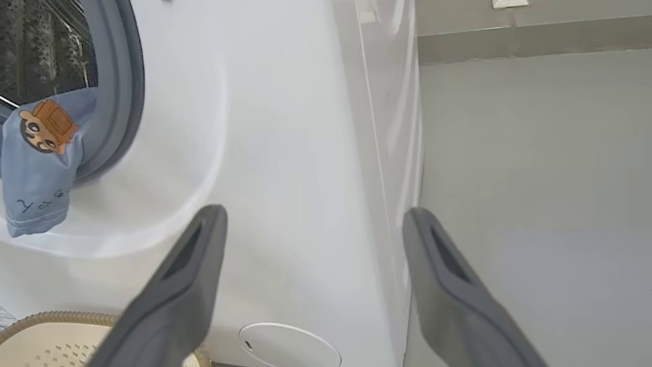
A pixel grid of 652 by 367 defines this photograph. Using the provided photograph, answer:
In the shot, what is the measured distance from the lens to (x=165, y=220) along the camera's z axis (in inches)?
14.63

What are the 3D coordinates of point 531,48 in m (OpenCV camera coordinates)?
(0.416, -0.273, 0.896)

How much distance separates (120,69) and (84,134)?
0.272ft

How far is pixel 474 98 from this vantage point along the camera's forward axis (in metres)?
0.854

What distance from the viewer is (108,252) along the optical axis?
413 millimetres

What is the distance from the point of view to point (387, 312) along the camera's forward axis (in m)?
0.384

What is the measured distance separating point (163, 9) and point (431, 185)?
0.540 meters

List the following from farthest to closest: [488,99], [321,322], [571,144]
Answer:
[488,99] > [571,144] > [321,322]

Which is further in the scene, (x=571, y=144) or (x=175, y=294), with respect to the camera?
(x=571, y=144)

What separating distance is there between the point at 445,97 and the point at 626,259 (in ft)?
1.419

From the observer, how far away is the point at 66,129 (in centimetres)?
34.4

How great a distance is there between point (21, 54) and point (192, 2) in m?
0.427

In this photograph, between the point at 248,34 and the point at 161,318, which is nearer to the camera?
the point at 161,318

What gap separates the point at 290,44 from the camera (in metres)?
0.224

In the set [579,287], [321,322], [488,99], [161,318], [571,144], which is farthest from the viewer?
[488,99]

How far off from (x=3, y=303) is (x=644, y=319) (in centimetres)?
76.0

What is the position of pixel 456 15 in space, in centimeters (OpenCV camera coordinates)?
(28.8, -36.7, 96.0)

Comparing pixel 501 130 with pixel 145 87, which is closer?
pixel 145 87

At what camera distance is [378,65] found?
0.312m

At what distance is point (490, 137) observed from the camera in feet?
2.497

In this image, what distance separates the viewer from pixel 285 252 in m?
0.349

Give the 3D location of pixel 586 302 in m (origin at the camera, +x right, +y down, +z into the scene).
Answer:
(0.294, 0.133, 0.524)

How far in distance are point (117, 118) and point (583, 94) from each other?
78.3 cm
